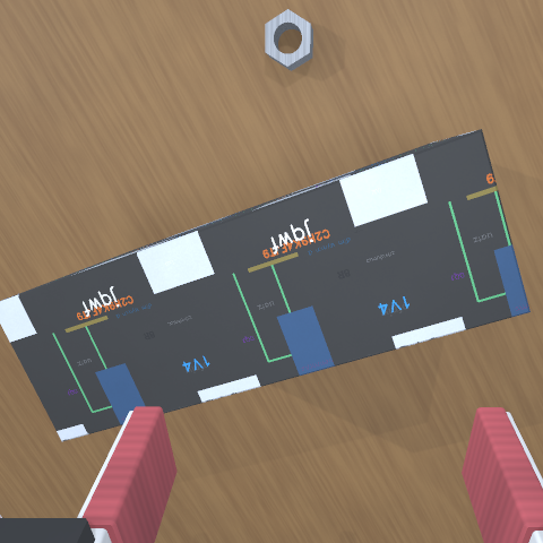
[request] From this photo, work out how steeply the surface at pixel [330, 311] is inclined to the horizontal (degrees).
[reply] ~0 degrees
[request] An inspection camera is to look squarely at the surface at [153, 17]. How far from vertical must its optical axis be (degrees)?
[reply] ~0 degrees
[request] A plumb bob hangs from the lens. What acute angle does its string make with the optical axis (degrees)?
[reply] ~19 degrees
